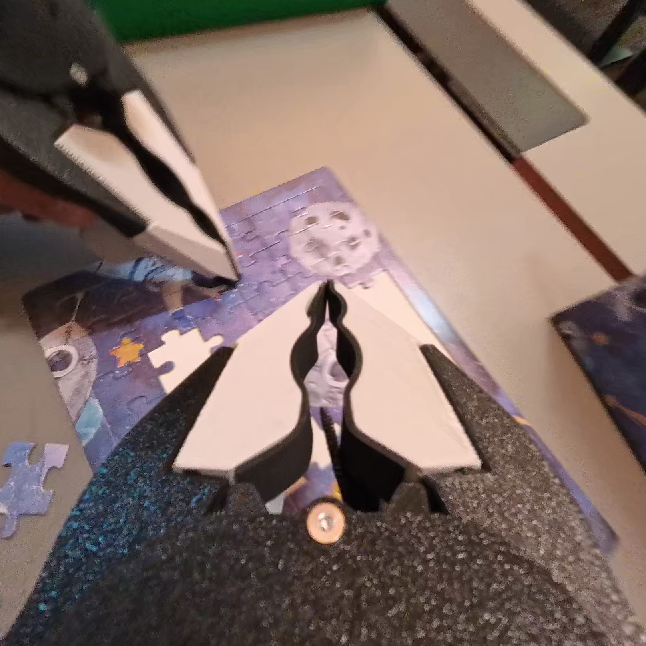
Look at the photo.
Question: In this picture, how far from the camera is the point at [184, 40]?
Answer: roughly 10.9 inches

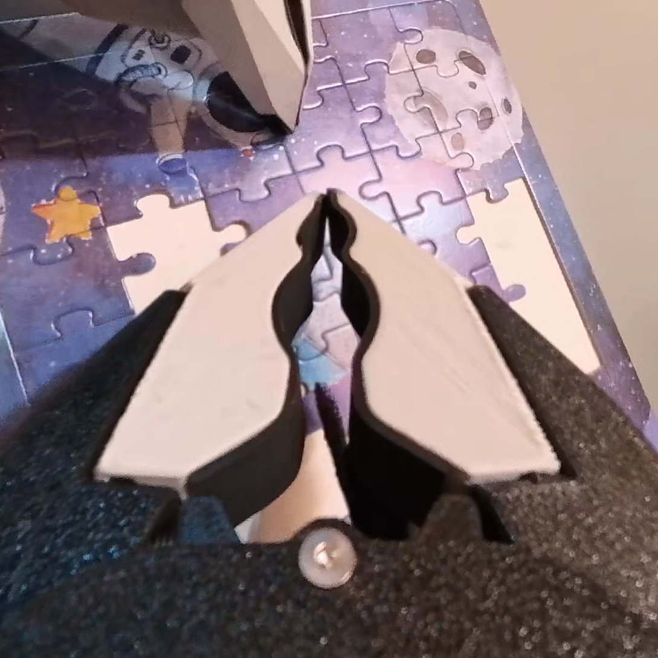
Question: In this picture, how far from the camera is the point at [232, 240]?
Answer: roughly 6.1 inches

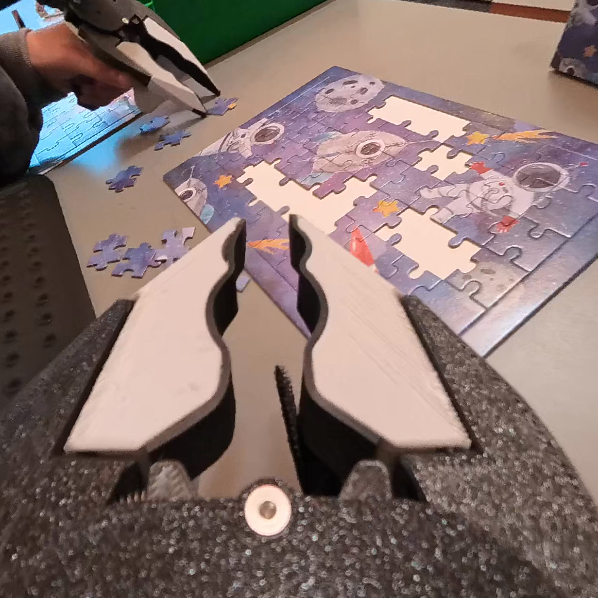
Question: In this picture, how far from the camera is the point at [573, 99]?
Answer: roughly 10.8 inches

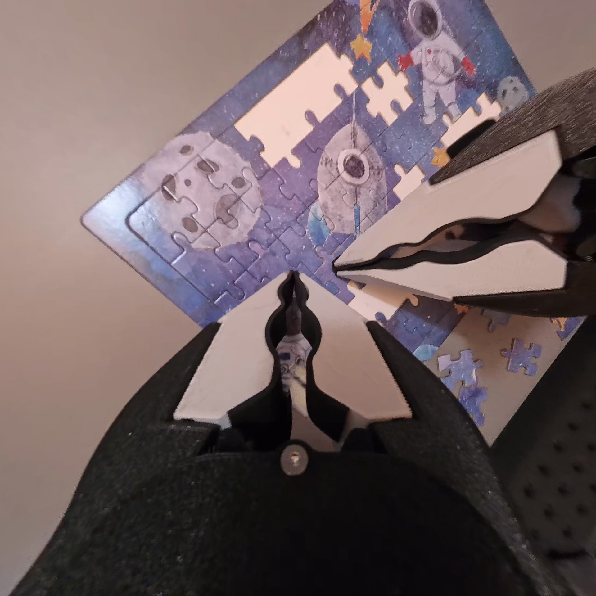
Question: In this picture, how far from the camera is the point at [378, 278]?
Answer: roughly 5.4 inches

